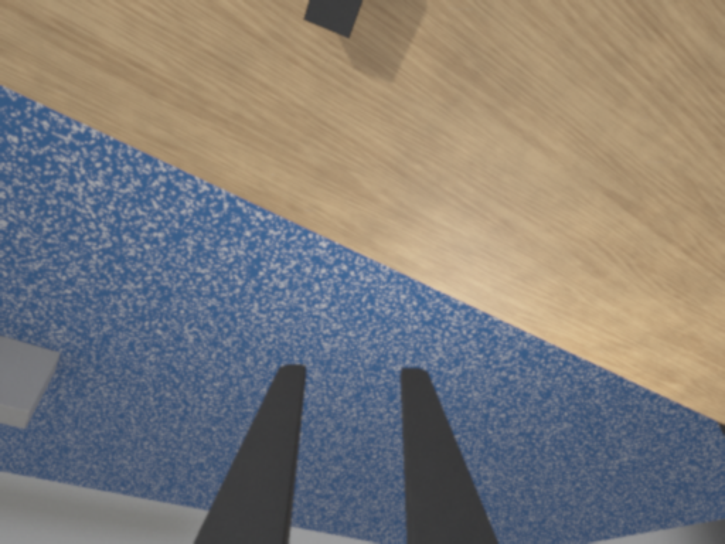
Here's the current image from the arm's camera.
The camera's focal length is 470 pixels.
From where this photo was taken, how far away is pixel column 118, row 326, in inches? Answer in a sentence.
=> In camera coordinates, pixel column 118, row 326 has a depth of 77.1 inches.
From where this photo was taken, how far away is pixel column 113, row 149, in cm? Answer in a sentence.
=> The camera sees pixel column 113, row 149 at a depth of 128.4 centimeters.
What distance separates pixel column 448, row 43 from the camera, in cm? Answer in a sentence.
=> From the lens, pixel column 448, row 43 is about 39.3 centimeters away.
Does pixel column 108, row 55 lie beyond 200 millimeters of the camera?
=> Yes
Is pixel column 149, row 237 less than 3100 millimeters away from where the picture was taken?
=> Yes
